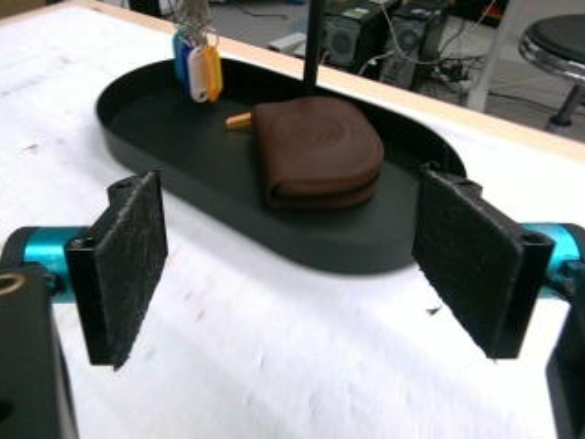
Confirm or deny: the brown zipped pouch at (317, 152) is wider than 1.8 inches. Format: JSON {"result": true}
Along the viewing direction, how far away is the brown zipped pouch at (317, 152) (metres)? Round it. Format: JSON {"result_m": 0.27}
